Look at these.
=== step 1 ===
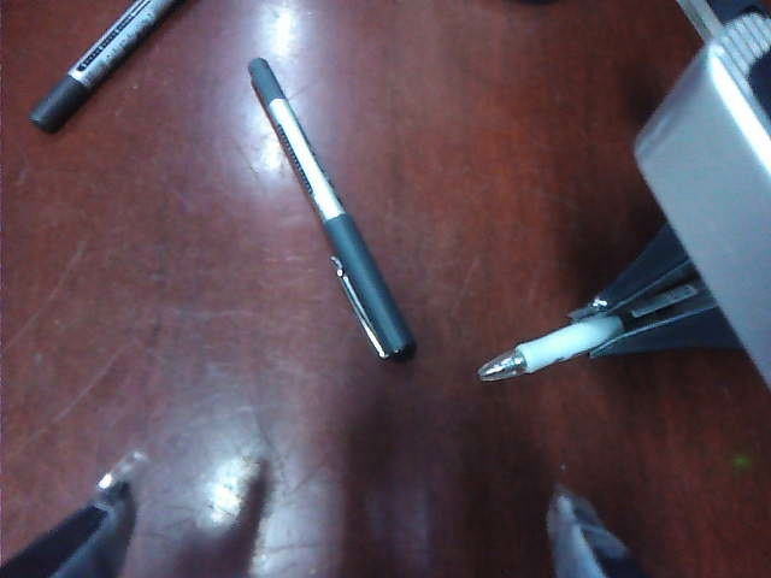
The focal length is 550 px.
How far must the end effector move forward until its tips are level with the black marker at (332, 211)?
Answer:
13.2 cm.
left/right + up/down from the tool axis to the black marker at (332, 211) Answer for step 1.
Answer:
1.6 cm left and 0.5 cm up.
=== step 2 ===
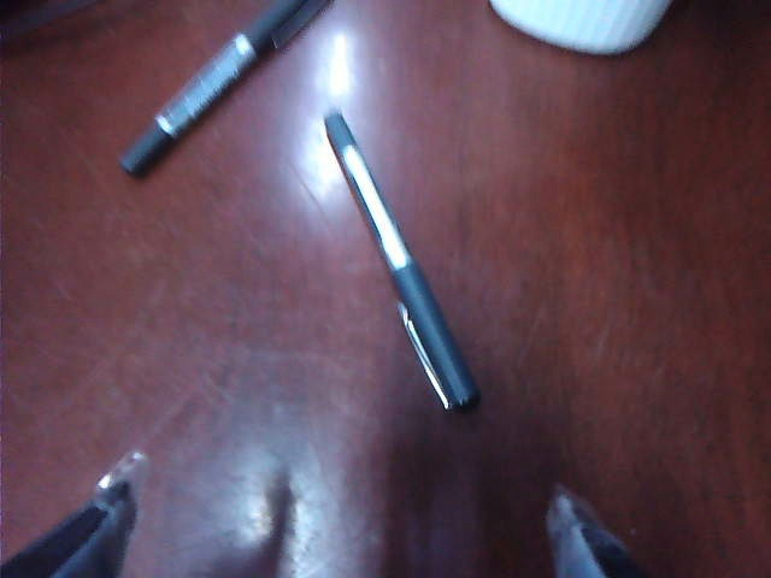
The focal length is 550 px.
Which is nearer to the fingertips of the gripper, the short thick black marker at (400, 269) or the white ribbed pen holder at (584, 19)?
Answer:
The short thick black marker.
